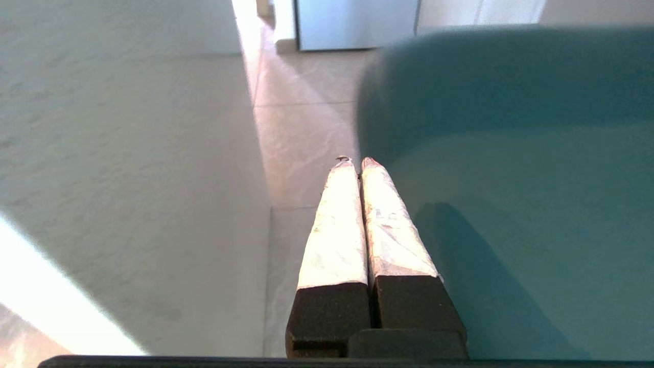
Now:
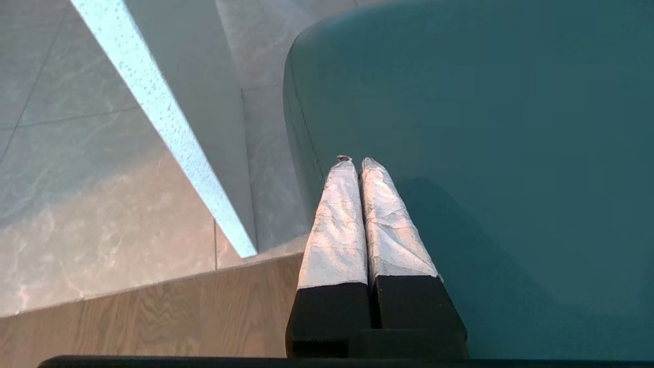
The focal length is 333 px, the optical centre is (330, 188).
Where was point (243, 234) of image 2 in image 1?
out of view
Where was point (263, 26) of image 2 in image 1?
[303, 137]
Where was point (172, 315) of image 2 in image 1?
out of view
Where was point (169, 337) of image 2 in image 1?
out of view
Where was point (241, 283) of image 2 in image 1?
out of view
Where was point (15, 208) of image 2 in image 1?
out of view
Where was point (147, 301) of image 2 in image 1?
out of view
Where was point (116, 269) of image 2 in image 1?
out of view
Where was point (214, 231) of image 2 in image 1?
out of view
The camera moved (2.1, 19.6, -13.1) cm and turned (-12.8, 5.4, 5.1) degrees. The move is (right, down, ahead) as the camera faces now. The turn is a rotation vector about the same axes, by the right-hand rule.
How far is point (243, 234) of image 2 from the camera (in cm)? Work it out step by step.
In image 1: out of view, so can't triangulate
Depth ≈ 71.0 cm
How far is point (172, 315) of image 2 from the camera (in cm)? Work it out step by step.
In image 1: out of view, so can't triangulate
Depth ≈ 73.0 cm
